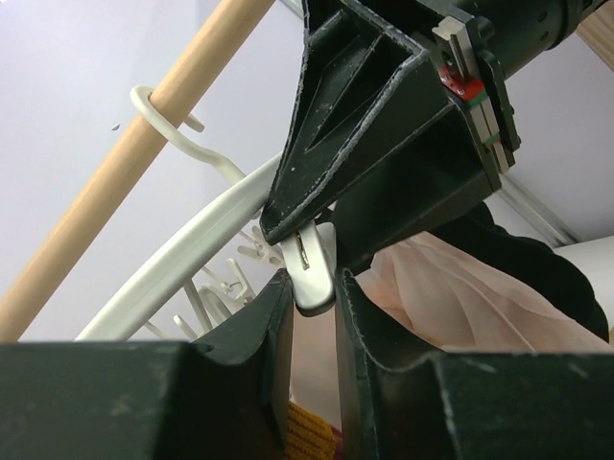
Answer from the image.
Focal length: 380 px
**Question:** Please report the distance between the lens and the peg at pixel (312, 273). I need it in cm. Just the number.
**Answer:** 12.5

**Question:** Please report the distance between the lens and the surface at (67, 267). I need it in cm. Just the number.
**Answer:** 29.5

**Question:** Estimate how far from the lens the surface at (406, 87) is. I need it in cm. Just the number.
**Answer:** 9.9

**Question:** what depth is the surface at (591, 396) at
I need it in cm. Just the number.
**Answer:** 3.1

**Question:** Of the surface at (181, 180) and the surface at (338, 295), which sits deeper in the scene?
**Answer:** surface at (181, 180)

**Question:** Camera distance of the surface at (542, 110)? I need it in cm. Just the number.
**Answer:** 56.3

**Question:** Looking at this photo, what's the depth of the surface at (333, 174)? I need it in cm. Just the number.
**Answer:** 11.8

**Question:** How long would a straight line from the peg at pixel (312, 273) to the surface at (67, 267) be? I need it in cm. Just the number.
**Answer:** 25.8

